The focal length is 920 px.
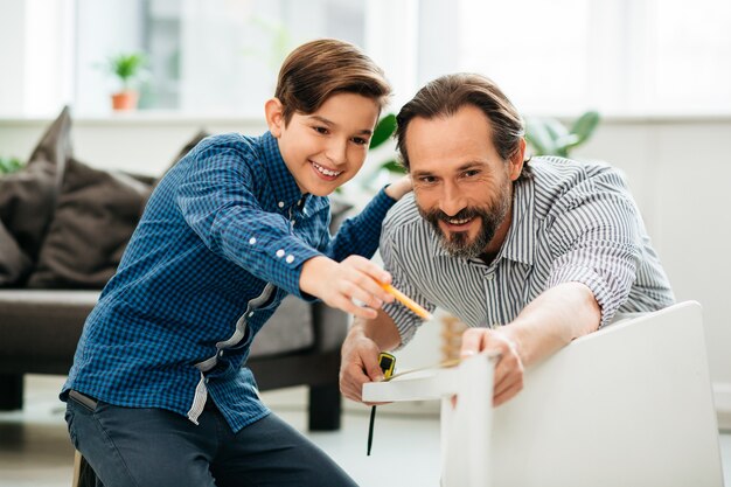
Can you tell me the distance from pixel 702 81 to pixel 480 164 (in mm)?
2145

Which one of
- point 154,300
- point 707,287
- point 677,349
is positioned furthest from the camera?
point 707,287

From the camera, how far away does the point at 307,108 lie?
139 centimetres

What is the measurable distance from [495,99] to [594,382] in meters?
0.62

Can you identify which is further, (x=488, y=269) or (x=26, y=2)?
(x=26, y=2)

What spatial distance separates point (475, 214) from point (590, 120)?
4.85ft

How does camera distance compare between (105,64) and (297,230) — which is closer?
(297,230)

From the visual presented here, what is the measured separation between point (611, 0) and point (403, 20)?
2.50ft

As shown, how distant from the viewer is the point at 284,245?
1.10m

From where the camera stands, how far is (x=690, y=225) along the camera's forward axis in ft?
9.86

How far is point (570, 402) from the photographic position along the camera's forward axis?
1035 millimetres

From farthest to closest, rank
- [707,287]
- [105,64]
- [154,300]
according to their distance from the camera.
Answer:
1. [105,64]
2. [707,287]
3. [154,300]

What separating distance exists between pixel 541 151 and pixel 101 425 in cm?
166

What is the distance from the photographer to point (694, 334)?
44.2 inches

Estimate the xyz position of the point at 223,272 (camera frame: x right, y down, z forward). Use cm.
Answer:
(-21, 4, 138)

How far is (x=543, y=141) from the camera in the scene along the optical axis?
8.68ft

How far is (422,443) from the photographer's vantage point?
8.95ft

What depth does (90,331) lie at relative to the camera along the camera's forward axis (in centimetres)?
138

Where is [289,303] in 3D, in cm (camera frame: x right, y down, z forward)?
(-21, 17, 255)

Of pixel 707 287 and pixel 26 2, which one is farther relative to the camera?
pixel 26 2

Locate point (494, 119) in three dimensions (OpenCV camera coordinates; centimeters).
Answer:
(21, -20, 151)

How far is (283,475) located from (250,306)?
29 centimetres

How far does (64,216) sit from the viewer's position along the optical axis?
295cm
